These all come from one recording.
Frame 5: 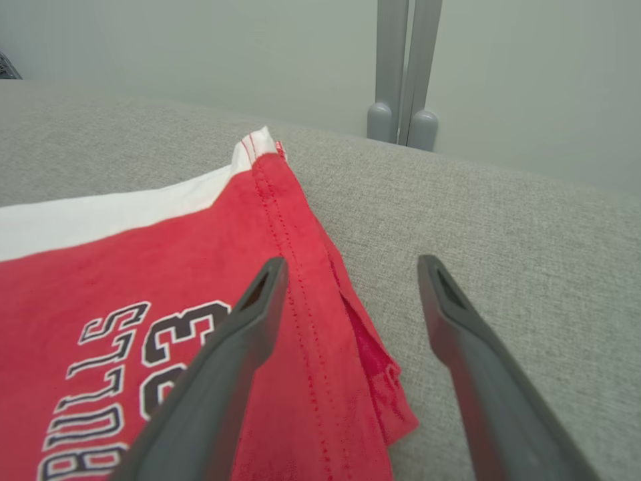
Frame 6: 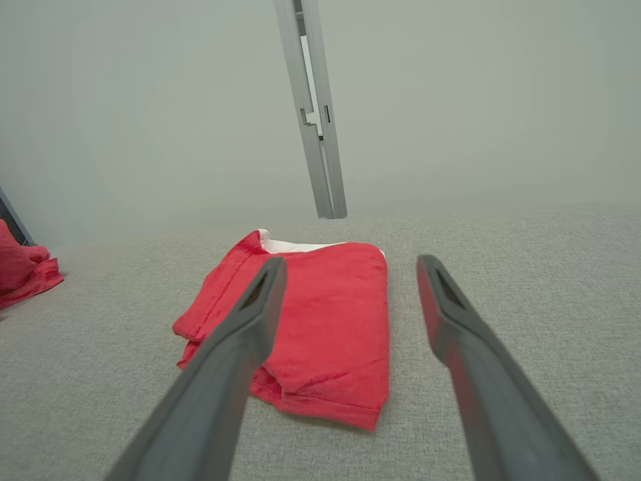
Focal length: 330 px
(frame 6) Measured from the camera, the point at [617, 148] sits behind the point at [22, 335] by 26 centimetres.
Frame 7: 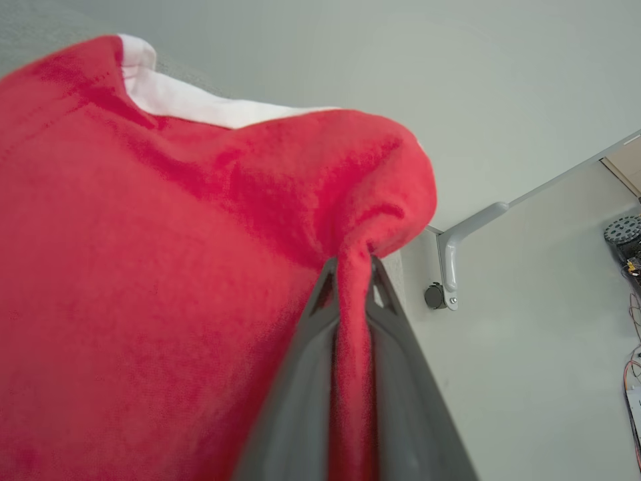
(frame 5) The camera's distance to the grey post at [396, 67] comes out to 44 centimetres.
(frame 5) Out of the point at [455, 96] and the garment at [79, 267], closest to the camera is the garment at [79, 267].
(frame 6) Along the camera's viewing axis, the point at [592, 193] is 68 centimetres out.
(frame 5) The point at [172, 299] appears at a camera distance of 13 centimetres.
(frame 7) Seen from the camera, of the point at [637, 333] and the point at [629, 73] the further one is the point at [637, 333].
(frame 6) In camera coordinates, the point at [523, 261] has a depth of 32 centimetres.
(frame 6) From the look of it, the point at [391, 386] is 23 centimetres from the camera.
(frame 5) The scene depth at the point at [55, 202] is 18 centimetres.
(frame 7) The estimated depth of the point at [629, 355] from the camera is 135 centimetres.
